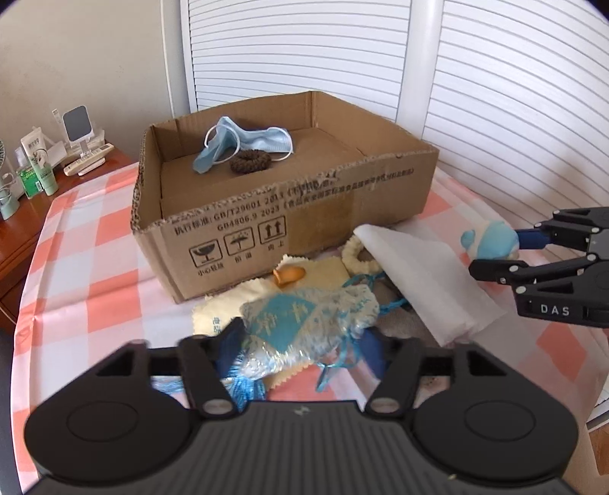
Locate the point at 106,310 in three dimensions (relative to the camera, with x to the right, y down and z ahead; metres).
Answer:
(-0.164, 0.047, 0.195)

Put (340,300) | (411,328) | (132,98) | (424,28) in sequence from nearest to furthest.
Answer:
1. (340,300)
2. (411,328)
3. (424,28)
4. (132,98)

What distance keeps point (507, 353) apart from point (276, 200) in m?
0.21

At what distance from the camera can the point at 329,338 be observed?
12.5 centimetres

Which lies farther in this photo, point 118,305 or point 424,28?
point 424,28

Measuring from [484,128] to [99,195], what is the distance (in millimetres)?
565

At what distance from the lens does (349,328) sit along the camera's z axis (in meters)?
0.13

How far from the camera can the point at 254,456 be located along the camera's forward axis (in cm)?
4.2

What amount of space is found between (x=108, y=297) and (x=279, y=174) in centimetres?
21.1

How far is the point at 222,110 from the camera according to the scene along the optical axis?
34.0 centimetres

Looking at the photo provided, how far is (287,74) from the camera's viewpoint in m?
0.55

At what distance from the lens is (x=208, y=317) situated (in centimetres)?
19.0

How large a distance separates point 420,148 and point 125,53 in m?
0.90

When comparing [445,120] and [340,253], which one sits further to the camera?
[445,120]

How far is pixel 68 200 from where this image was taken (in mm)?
310

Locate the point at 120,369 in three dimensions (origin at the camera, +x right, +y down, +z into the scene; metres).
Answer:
(-0.057, 0.036, 0.071)

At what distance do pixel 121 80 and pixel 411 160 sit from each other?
0.90m

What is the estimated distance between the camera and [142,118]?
767 mm

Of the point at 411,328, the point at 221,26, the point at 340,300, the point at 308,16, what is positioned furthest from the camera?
the point at 221,26

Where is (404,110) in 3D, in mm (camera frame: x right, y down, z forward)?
(170, -236, 402)

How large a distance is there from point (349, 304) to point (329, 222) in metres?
0.10

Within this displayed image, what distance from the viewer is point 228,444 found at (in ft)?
0.15

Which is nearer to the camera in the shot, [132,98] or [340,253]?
[340,253]
